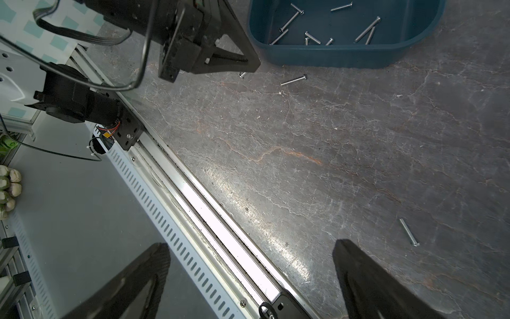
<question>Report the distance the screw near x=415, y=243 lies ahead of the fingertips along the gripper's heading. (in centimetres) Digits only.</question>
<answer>10</answer>
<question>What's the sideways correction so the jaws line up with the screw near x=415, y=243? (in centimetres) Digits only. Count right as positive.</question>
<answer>+21</answer>
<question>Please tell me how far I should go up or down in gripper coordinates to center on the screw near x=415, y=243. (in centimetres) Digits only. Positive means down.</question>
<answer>+11</answer>
